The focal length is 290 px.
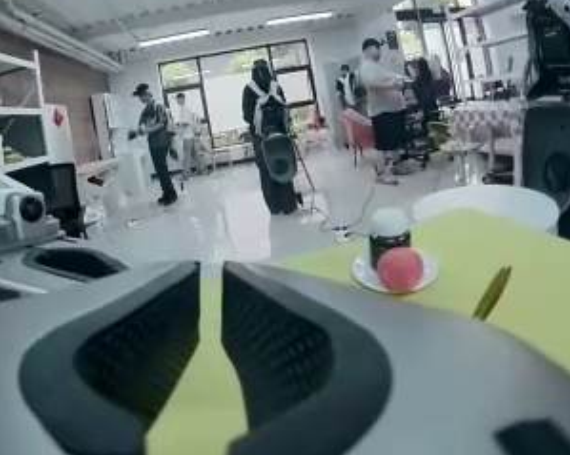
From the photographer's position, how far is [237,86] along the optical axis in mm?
3851

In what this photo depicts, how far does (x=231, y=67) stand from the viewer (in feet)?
12.185

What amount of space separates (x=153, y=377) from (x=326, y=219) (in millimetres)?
2658

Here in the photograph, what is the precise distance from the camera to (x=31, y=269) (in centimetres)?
11.8

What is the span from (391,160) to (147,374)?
404.3cm

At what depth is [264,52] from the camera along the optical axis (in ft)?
12.494

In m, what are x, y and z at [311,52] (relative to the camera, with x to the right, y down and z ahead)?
(0.537, -2.637, 3.955)

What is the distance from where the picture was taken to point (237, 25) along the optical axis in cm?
342.5

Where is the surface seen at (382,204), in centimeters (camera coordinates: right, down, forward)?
(91.8, -18.5, 281.4)

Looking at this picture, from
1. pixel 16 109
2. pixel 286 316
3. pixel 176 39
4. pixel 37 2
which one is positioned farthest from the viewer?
pixel 176 39

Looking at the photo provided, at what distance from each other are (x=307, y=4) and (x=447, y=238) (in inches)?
164.35

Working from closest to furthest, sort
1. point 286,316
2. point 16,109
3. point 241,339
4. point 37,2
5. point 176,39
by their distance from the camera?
point 286,316 < point 241,339 < point 16,109 < point 37,2 < point 176,39

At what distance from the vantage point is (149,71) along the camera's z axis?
11.404ft

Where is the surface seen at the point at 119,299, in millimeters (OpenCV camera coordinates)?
(-44, 23, 75)

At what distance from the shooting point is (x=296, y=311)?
0.084m

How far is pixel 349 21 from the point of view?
392.4 cm

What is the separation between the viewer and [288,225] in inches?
105.82

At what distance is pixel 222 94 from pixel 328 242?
2.802 meters

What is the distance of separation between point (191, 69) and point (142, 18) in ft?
3.491

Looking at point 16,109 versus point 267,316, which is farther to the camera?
point 16,109

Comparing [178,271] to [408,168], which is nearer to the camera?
[178,271]

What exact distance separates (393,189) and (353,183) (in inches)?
19.65

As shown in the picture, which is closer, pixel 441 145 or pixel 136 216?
pixel 441 145
